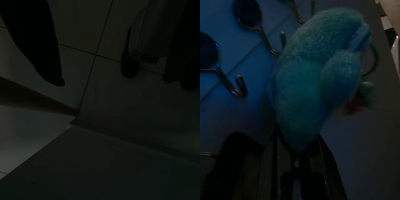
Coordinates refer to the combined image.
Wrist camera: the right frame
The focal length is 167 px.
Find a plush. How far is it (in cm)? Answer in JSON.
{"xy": [317, 79], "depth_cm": 7.0}
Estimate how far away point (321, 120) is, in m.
0.07
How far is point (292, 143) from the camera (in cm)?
7.3
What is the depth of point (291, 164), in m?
0.07
